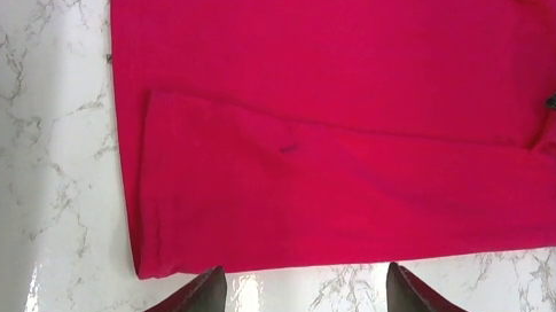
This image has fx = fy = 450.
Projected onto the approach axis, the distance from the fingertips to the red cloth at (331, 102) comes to twenty-six centimetres.
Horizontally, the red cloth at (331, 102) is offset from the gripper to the right.
